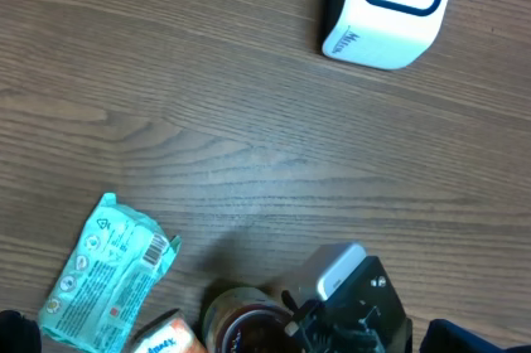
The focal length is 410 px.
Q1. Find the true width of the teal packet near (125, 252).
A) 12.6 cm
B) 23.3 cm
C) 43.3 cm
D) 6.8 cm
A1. D) 6.8 cm

